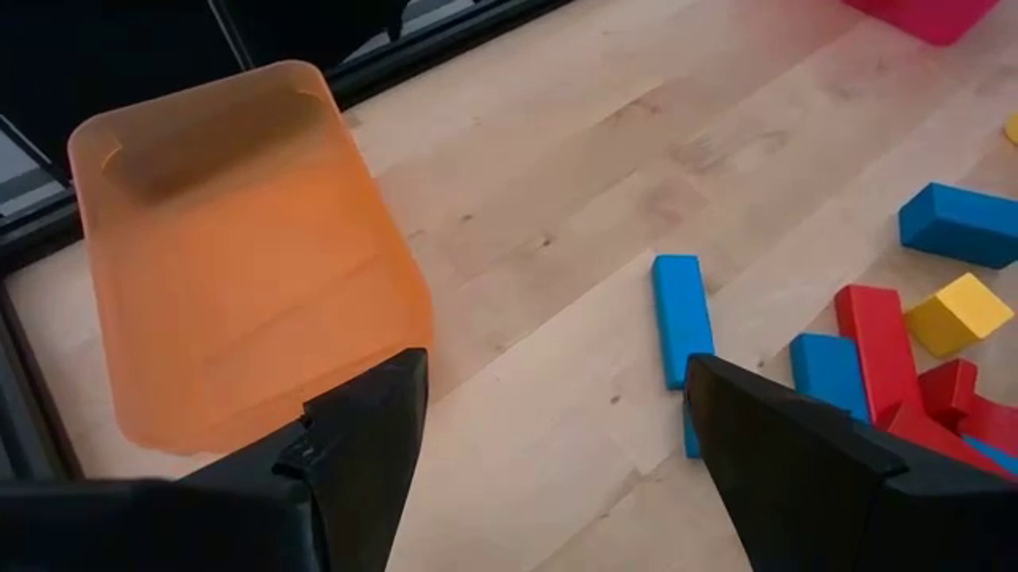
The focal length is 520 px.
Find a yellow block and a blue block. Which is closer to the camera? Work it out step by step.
Yellow block: pixel (963, 312), depth ≈ 27.0 cm
Blue block: pixel (956, 221), depth ≈ 29.8 cm
Comparison: 27.0 < 29.8
Answer: yellow block
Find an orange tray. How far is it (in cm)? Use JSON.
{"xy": [263, 291], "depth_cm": 29.0}
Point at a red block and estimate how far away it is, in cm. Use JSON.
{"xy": [870, 320], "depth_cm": 28.2}
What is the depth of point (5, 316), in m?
0.28
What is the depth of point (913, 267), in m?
0.31
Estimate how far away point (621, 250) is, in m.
0.31
